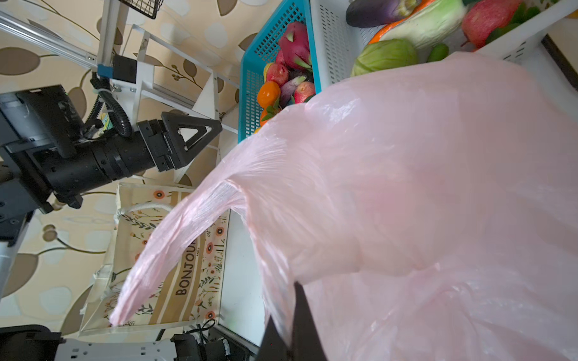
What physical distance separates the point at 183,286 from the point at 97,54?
707 millimetres

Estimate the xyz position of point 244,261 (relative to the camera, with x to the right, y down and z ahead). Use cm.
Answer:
(-12.0, 20.7, 58.9)

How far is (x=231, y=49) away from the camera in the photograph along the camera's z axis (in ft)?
2.120

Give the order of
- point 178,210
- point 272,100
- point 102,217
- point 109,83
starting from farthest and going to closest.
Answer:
point 102,217 → point 272,100 → point 109,83 → point 178,210

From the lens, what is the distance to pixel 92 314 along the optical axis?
1.492 feet

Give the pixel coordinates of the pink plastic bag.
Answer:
(439, 188)

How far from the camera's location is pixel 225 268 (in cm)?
65.5

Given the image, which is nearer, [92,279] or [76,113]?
[76,113]

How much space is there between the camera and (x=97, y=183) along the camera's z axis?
0.273m

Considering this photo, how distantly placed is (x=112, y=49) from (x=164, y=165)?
620 millimetres

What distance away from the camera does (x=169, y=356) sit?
1.470ft

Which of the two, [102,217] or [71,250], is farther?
[102,217]

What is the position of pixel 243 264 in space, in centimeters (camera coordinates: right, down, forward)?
(-12.4, 21.5, 59.0)

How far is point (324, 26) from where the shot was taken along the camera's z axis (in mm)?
394

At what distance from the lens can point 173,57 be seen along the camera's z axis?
2.250ft

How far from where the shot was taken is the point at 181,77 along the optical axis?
0.767m

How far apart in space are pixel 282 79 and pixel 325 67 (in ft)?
0.637

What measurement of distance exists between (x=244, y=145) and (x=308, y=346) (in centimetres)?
16.3
